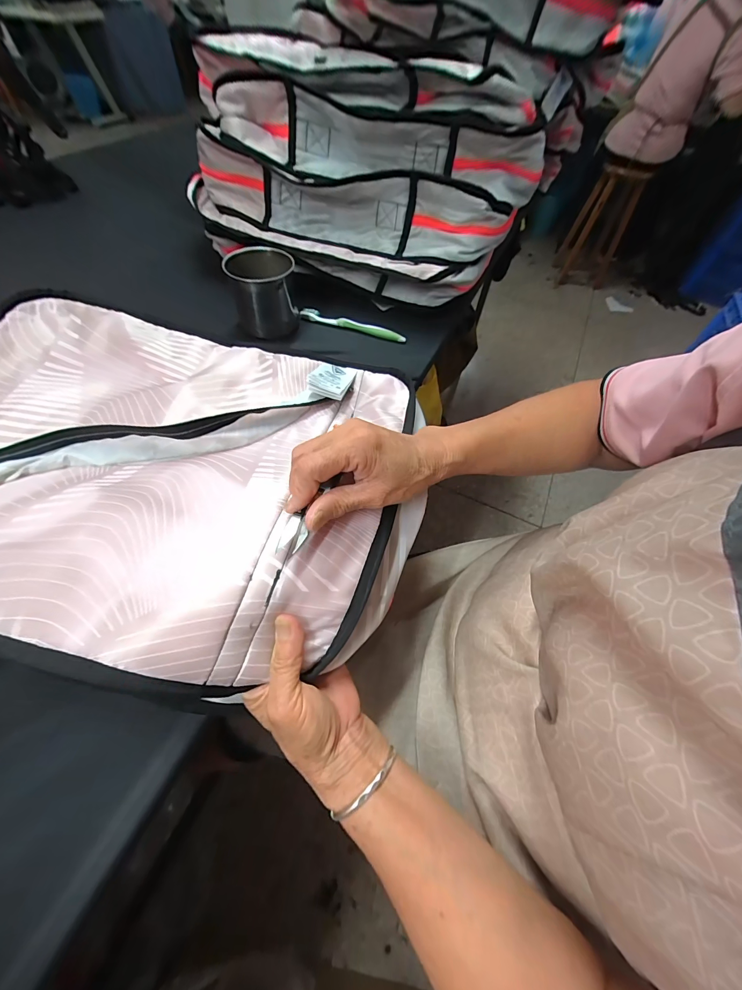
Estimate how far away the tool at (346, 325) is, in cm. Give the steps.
Opposite edges: (299, 312), (406, 340)
Physical size across the view ≈ 18.5 cm
Apparent size = √((406 - 299)² + (340 - 312)²) = 111 px
Focal length ≈ 340 px
Depth = focal length · physical size / apparent size = 340 · 18.5 / 111 = 56.7 cm
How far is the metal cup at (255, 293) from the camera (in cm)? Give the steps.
Opposite edges: (259, 246), (259, 339)
Physical size across the view ≈ 14.9 cm
Apparent size = 339 - 246 = 93 px
Depth = focal length · physical size / apparent size = 340 · 14.9 / 93 = 54.5 cm
